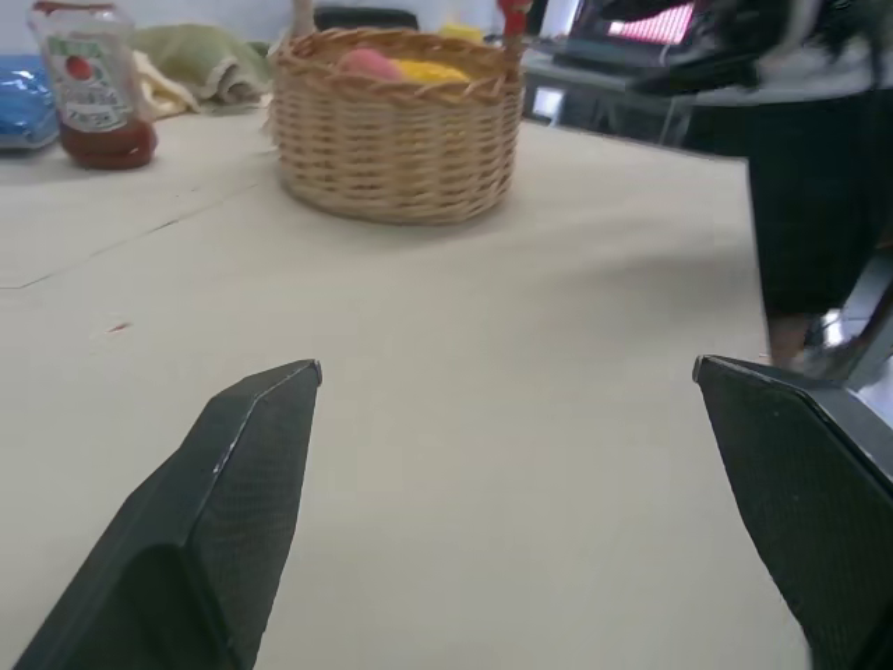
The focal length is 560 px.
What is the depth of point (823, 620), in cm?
6.8
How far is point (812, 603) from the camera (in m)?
0.070
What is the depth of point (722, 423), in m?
0.094
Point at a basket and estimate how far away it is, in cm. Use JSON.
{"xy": [377, 150], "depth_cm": 38.3}
